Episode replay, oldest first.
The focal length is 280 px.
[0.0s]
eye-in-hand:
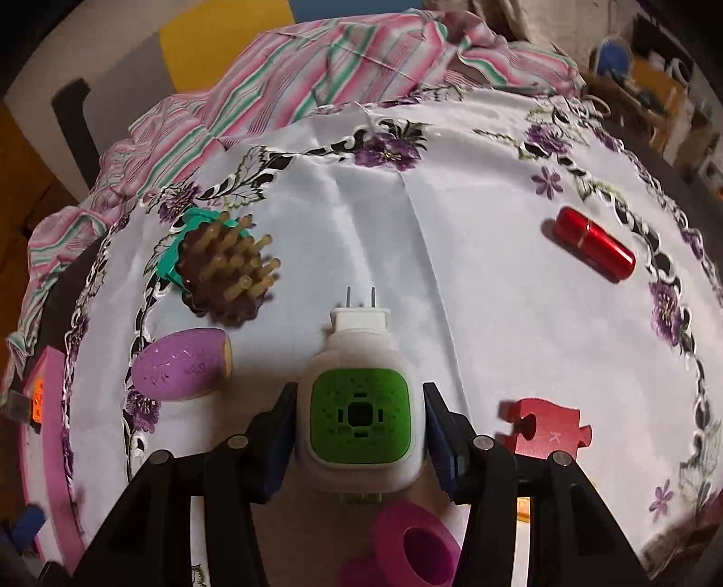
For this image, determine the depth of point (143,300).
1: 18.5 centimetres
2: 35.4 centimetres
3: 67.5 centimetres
1
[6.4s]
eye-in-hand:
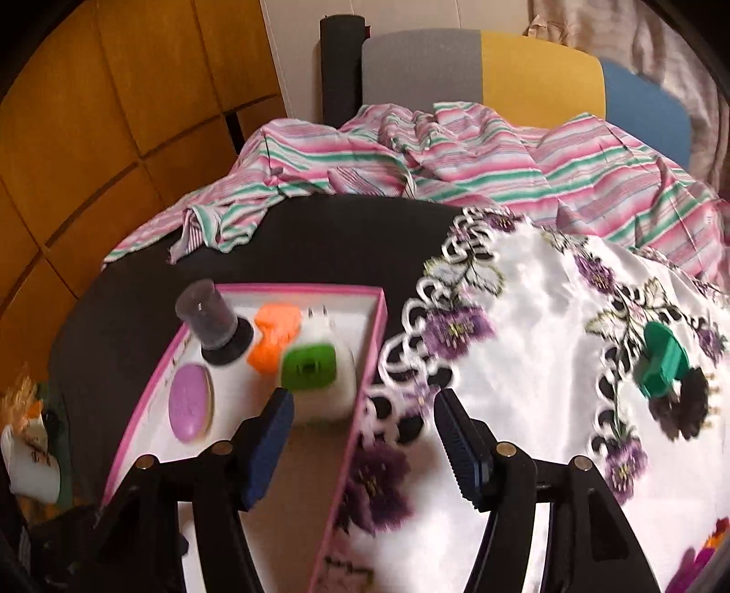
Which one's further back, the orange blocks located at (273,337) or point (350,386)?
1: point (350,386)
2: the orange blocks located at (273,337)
2
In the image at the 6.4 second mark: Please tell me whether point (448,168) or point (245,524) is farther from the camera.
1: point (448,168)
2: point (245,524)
1
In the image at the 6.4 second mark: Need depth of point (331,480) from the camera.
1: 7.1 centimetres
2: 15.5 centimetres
2
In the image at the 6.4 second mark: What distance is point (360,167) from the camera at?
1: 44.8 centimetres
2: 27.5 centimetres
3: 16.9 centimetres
1
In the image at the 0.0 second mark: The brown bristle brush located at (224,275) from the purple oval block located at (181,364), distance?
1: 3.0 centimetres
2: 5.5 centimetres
2
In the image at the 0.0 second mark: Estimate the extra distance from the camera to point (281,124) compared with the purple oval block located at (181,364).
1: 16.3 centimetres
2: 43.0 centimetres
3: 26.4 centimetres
3
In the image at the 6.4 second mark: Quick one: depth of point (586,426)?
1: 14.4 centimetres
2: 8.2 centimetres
1
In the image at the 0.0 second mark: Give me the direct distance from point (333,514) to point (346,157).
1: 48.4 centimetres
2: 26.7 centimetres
2
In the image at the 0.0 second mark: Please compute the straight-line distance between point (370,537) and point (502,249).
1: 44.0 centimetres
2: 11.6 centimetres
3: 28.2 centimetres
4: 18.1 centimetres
4
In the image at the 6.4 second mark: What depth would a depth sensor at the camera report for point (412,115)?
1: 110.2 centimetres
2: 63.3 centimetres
2
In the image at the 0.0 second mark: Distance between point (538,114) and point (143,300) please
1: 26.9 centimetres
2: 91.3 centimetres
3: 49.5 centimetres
3
